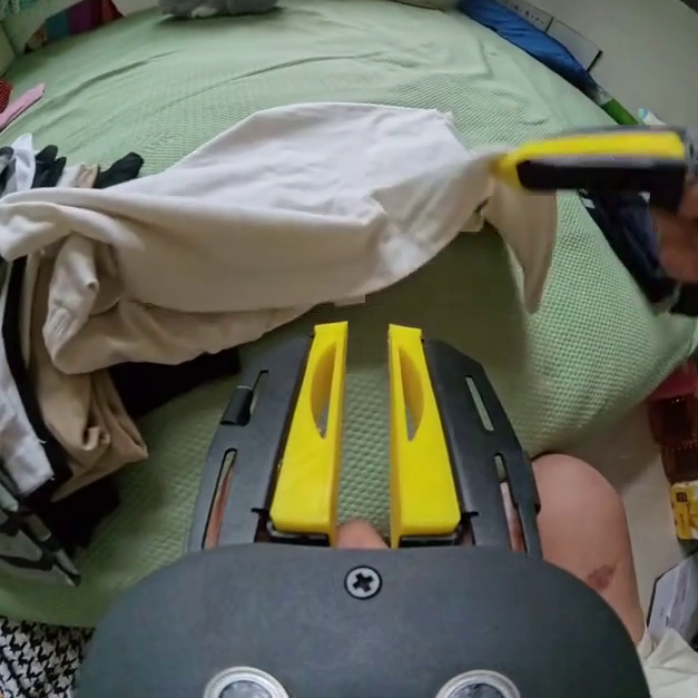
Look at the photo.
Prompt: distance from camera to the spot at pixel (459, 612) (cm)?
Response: Roughly 4.2 cm.

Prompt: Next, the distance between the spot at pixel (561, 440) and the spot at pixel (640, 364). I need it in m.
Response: They're about 0.208 m apart.

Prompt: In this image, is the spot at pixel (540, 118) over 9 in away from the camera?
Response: yes

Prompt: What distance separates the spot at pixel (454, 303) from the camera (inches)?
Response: Looks like 12.6 in.

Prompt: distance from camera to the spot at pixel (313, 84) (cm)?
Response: I'd estimate 42.8 cm.

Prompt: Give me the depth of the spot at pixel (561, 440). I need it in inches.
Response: Looks like 12.3 in.

